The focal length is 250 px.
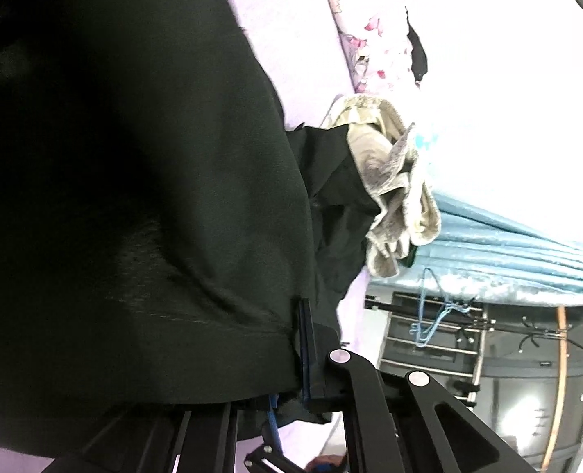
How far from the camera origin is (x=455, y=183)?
120.3 cm

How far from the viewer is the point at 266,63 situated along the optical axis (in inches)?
10.05

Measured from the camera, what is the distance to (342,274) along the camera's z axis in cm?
54.4

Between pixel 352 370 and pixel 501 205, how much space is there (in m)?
1.628

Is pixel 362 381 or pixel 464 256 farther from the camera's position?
pixel 464 256

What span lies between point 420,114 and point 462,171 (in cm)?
61.8

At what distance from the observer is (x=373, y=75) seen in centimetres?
55.7

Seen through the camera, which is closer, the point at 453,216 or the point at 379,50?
the point at 379,50

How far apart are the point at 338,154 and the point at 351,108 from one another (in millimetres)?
255

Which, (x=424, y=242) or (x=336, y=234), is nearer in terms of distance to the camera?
(x=336, y=234)

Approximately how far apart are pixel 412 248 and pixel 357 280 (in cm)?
53.4

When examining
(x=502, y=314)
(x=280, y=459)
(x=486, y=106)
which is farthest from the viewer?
(x=502, y=314)

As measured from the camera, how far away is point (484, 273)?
3.352 ft

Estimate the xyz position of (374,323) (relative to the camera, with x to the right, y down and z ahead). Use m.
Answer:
(0.441, 0.456, 1.238)

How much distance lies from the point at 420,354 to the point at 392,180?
1.190 meters

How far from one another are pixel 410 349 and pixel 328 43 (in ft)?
4.541

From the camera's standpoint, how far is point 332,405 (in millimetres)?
64

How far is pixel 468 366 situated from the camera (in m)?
0.988

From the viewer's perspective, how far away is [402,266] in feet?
3.893

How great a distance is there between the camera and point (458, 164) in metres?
1.096

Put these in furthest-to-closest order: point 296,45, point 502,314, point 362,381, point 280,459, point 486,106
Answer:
point 502,314 > point 486,106 > point 296,45 > point 280,459 > point 362,381

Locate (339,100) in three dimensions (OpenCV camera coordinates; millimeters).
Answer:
(98, -281, 464)

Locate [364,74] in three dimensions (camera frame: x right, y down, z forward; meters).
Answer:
(0.190, -0.432, 0.553)
